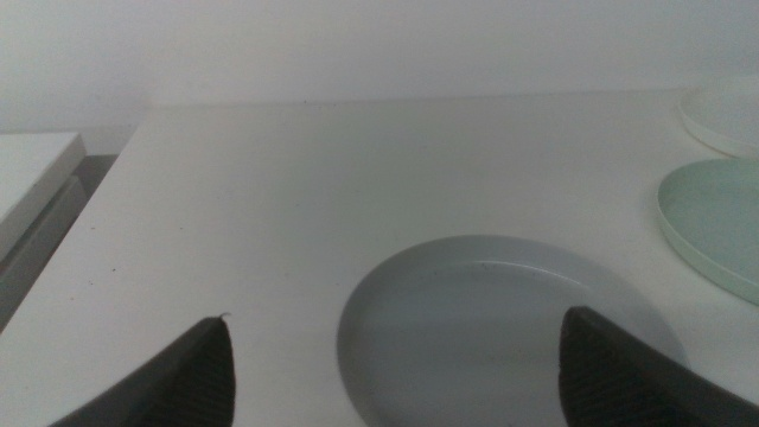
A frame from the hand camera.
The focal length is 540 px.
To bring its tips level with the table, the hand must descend 14.7 cm.
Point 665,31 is 6.5 cm above the table.
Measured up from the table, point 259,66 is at 4.2 cm.
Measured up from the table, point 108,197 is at 0.0 cm.
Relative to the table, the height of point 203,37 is 7.6 cm.
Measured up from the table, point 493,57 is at 4.3 cm.
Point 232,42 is 6.8 cm above the table.
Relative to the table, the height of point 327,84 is 2.0 cm.
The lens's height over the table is 23.8 cm.
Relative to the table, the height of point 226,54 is 5.6 cm.
